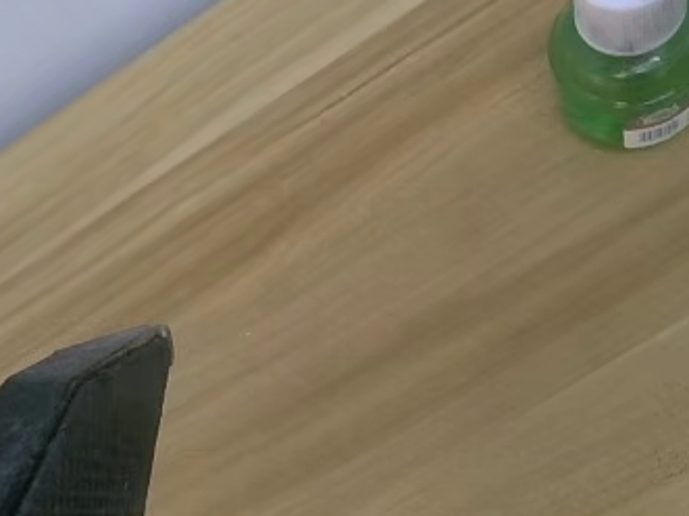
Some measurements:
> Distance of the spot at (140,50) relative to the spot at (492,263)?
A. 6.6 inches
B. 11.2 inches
A
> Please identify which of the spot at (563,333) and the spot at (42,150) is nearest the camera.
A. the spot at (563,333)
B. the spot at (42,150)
A
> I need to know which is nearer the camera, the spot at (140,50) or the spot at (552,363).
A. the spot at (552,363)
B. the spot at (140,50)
A
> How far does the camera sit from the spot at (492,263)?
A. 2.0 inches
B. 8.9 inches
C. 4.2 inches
B
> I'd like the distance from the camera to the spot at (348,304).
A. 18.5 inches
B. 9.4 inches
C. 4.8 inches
B
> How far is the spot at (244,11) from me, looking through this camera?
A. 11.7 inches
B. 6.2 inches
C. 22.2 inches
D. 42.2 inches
A
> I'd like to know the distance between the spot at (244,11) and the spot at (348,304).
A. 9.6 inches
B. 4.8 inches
B
